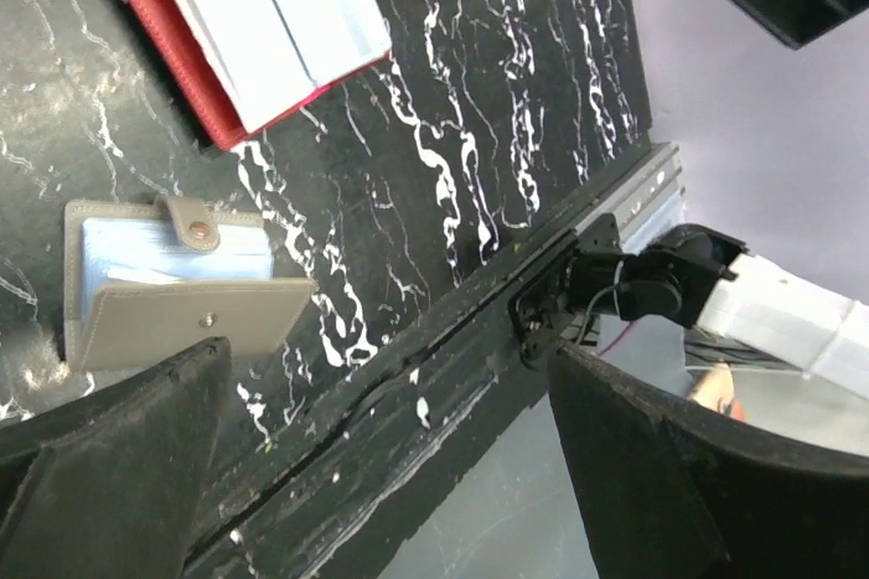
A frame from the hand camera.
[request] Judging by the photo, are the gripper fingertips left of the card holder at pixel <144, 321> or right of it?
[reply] right
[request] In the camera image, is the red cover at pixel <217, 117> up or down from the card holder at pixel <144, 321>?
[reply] up
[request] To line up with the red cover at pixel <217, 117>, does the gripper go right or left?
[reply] left
